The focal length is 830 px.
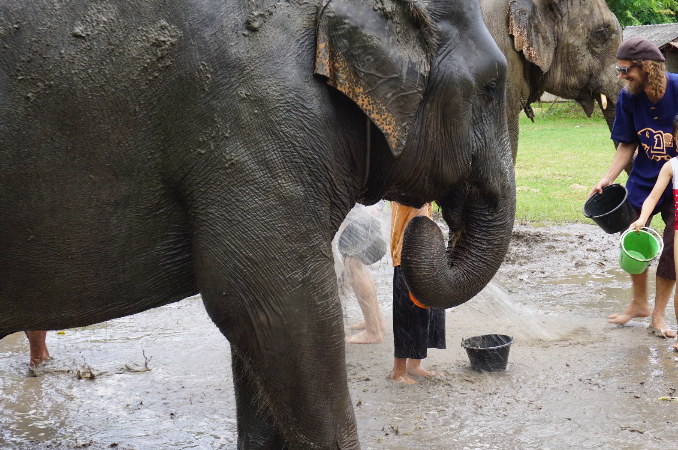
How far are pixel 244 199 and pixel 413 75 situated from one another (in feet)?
2.57

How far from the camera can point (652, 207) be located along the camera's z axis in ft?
18.0

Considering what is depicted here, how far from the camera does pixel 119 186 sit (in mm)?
2926

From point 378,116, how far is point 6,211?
132 centimetres

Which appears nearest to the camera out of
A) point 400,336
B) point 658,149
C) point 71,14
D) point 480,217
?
point 71,14

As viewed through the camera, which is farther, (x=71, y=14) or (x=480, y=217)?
(x=480, y=217)

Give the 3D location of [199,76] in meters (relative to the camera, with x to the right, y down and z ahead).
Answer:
(-0.48, -0.51, 2.90)

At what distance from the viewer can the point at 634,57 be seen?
555 centimetres

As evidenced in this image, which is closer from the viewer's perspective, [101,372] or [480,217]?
[480,217]

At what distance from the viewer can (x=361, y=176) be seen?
10.7 ft

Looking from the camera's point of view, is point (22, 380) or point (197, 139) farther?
point (22, 380)

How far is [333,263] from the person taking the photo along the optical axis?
3.13 meters

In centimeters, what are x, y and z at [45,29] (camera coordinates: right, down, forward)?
(-96, -64, 277)

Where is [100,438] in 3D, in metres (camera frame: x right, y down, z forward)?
(-1.15, 1.03, 4.05)

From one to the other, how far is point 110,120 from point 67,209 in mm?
343

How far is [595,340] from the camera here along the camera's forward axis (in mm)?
5505

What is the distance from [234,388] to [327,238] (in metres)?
0.96

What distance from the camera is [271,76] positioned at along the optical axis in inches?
115

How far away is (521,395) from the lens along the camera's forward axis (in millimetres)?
4496

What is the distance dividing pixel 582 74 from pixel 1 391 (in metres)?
4.85

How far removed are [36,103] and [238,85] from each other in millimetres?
663

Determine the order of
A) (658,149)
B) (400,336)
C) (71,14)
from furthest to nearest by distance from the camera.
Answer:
1. (658,149)
2. (400,336)
3. (71,14)

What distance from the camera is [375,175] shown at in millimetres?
3330
